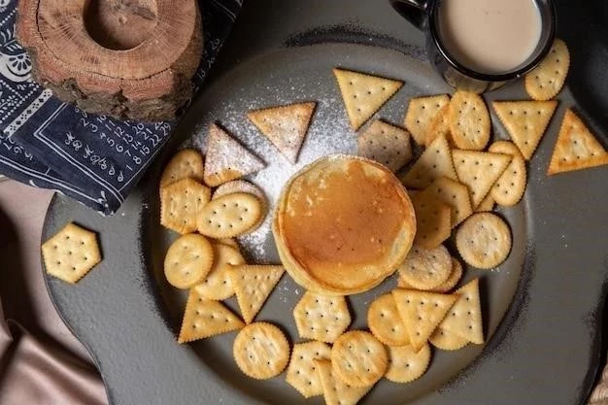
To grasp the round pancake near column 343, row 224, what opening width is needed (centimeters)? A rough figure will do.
10cm

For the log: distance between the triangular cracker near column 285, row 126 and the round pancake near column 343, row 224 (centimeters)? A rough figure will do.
10cm

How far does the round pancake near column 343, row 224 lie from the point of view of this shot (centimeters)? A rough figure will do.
77cm

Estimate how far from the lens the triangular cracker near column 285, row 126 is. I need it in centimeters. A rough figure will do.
82cm

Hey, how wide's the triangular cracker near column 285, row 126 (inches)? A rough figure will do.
2in

